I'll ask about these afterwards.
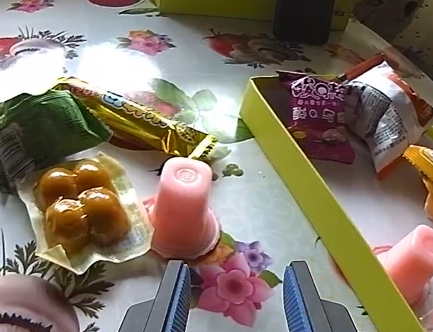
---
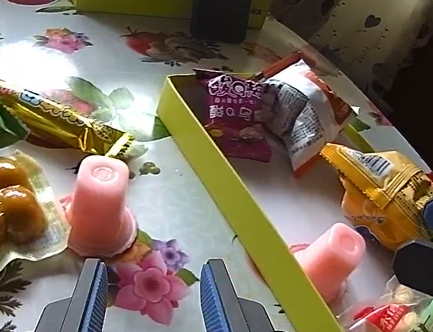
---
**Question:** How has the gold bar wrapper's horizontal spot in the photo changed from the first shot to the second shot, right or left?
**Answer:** left

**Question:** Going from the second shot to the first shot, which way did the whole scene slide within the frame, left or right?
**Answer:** right

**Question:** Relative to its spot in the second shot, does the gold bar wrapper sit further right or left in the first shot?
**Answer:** right

